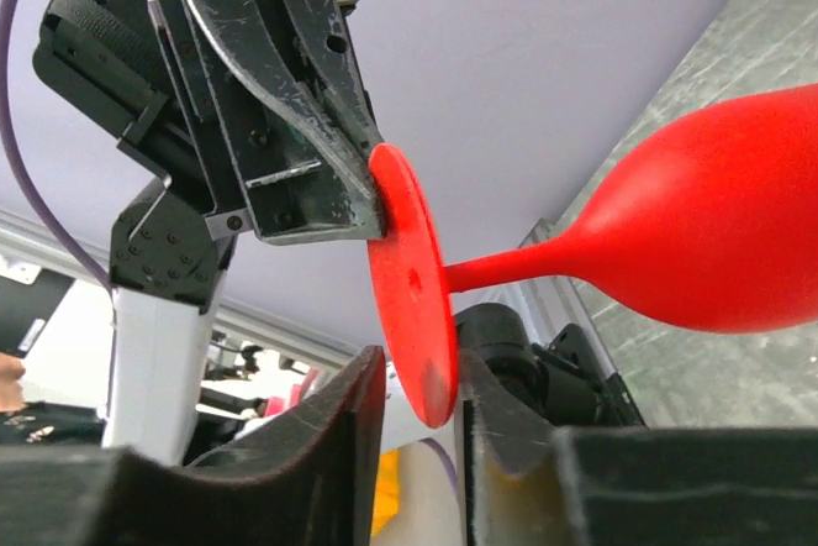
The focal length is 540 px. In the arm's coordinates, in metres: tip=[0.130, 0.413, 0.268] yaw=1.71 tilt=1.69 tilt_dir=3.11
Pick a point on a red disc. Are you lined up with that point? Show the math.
Red disc: pixel (410, 289)
Spot straight below the gripper: (419, 361)
Gap right in the image ≈ 0.016 m
Gap up in the image ≈ 0.006 m
Image right, in the arm's axes = (cos(yaw), sin(yaw)) = (cos(1.71), sin(1.71)) = (-0.139, 0.990)
Image up, in the arm's axes = (-sin(yaw), cos(yaw)) = (-0.990, -0.139)
Move = gap right × image right + gap up × image up = 0.016 × (-0.139, 0.990) + 0.006 × (-0.990, -0.139) = (-0.008, 0.015) m
Target = tip + move = (0.130, 0.413) + (-0.008, 0.015) = (0.122, 0.428) m
Distance to move = √((-0.008)² + 0.015²) = 0.017 m
Lined up (within 0.02 m)? 0.017 < 0.02, so yes
